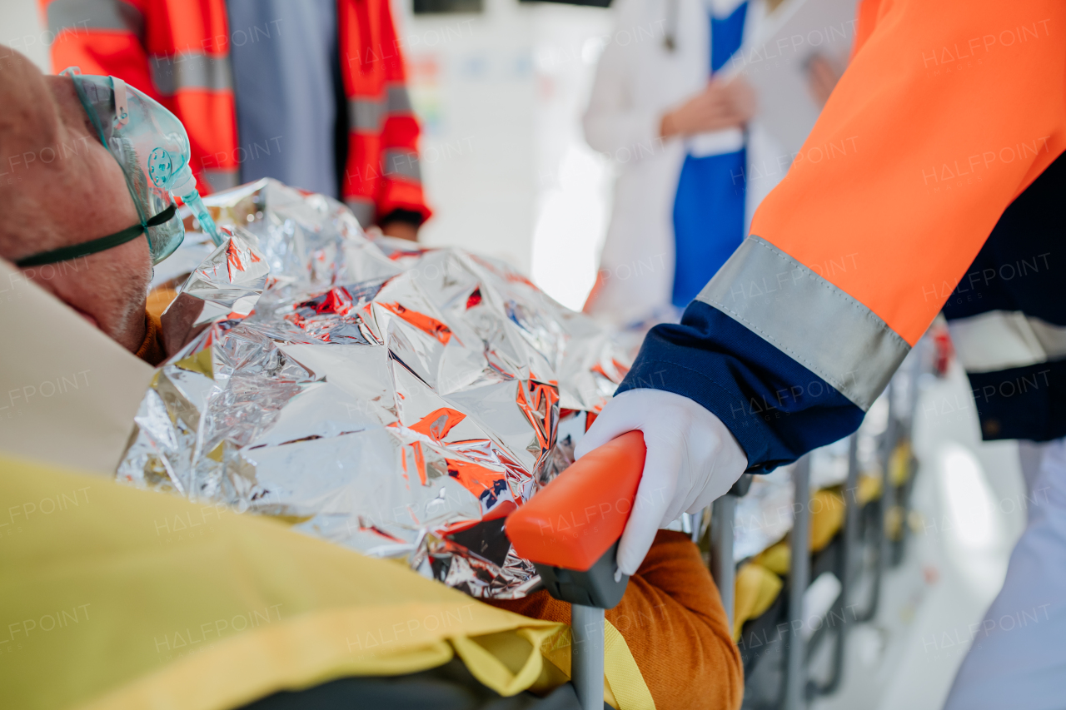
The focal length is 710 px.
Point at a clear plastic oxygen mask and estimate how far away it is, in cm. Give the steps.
Position in the image: (140, 166)
Edge pixels: (121, 80), (156, 261)
Size in the image = √((156 - 121)² + (261 - 80)²) = 184 px
True size ≈ 14.2 cm
Distance from the camera = focal length · true size / size in the image = 710 · 14.2 / 184 = 54.8 cm
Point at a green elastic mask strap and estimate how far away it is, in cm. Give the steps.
Position in the image: (96, 243)
Edge pixels: (19, 266), (177, 209)
Size in the image = √((177 - 19)² + (266 - 209)²) = 168 px
True size ≈ 11.8 cm
Distance from the camera = focal length · true size / size in the image = 710 · 11.8 / 168 = 49.9 cm
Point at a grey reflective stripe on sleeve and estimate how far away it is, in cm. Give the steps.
Position in the image: (807, 320)
Edge pixels: (724, 265), (890, 375)
Size in the image = √((890 - 724)² + (375 - 265)²) = 199 px
True size ≈ 14.1 cm
Distance from the camera = focal length · true size / size in the image = 710 · 14.1 / 199 = 50.3 cm
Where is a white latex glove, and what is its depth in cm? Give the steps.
Position in the image: (669, 462)
Edge pixels: (635, 570), (672, 394)
Size in the image = √((672 - 635)² + (570 - 394)²) = 180 px
True size ≈ 12.8 cm
Distance from the camera = focal length · true size / size in the image = 710 · 12.8 / 180 = 50.5 cm
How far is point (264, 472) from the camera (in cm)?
47.9
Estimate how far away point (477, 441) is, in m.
0.538
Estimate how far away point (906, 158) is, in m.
0.509
